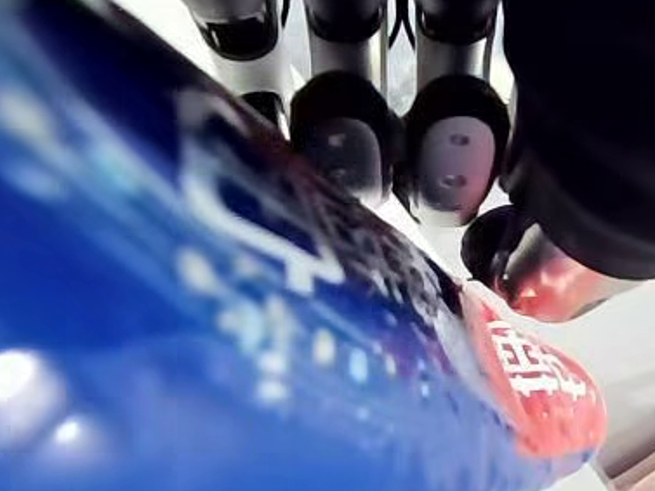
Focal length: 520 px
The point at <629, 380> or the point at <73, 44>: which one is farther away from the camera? The point at <629, 380>
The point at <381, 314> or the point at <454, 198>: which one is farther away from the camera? The point at <454, 198>
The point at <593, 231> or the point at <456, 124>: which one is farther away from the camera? The point at <456, 124>
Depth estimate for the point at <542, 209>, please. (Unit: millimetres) Roughly 79mm
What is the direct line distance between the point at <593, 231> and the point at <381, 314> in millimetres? Roughly 34mm
